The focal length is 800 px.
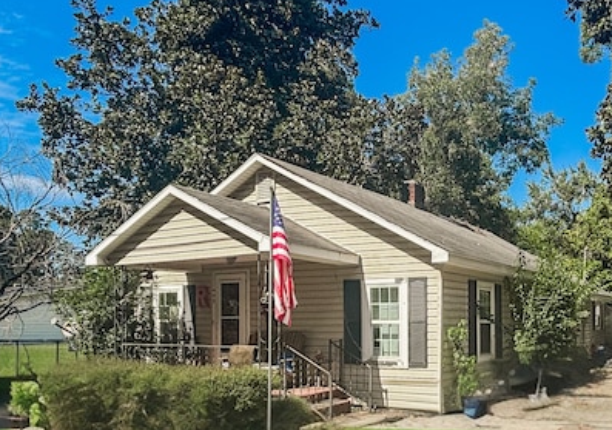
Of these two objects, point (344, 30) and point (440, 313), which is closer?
point (440, 313)

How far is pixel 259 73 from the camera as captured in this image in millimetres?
34706

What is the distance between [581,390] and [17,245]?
13741 millimetres

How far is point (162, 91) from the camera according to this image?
113 ft

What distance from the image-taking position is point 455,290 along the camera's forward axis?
16512mm

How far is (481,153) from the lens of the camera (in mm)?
45704

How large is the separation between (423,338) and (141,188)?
20279mm

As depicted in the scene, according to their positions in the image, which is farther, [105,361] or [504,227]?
[504,227]

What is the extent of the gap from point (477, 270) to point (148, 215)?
6.92 m

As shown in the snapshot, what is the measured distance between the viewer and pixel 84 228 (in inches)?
1296

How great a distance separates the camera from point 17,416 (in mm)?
14075

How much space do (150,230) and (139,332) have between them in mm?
3151

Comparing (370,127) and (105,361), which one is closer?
(105,361)

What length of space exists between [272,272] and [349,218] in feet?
17.9

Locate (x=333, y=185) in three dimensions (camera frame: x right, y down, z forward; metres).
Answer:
(0.63, -0.68, 18.70)

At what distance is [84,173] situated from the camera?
3392 cm

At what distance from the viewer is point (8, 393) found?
1798 centimetres

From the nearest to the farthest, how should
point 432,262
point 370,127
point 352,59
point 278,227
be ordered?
point 278,227 < point 432,262 < point 370,127 < point 352,59

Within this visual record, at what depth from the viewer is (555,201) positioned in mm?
49270

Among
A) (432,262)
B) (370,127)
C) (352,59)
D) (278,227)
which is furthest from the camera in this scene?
(352,59)

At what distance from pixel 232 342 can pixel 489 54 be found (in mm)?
34738

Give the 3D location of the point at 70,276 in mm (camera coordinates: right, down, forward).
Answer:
(-5439, 1429, 18203)

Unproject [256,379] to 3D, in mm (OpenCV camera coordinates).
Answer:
(-718, 2378, 11666)
